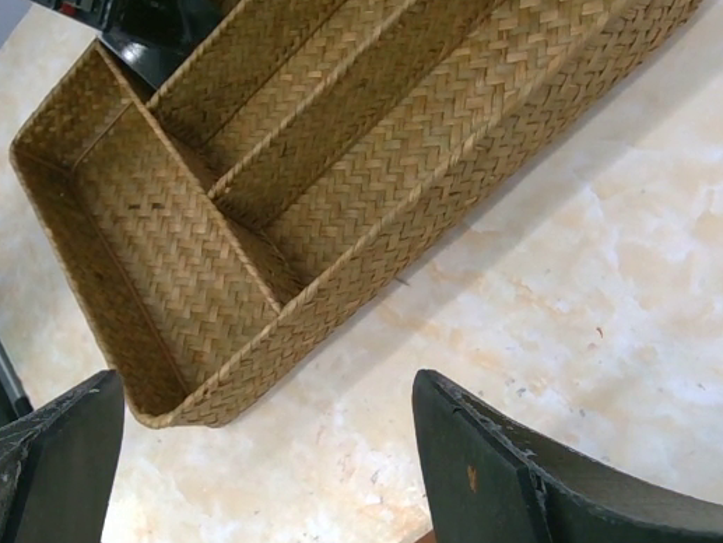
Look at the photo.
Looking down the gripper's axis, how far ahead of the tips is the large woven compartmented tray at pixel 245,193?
19.2 centimeters more.

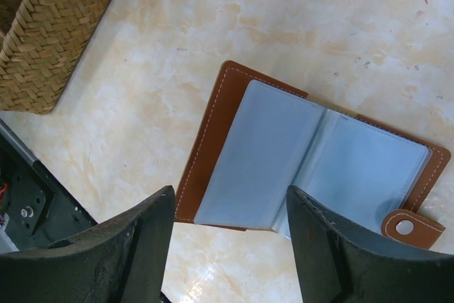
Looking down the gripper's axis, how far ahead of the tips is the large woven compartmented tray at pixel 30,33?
13.6 centimeters more.

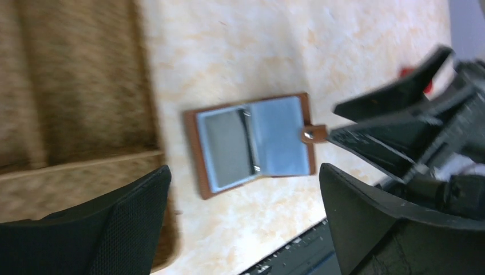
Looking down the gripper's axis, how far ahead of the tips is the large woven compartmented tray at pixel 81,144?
6.1 centimeters more.

